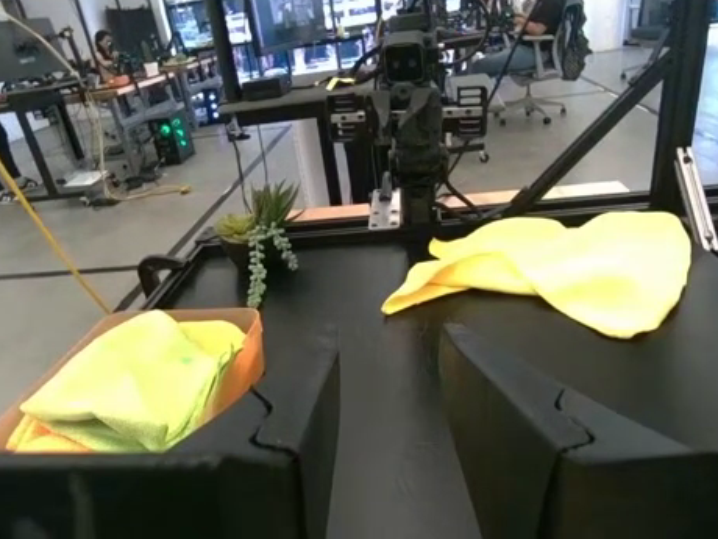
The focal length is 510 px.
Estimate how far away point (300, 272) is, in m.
0.738
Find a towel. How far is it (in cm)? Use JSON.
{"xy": [607, 267], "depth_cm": 58.0}
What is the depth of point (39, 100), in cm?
383.0
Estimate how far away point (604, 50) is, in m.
5.464
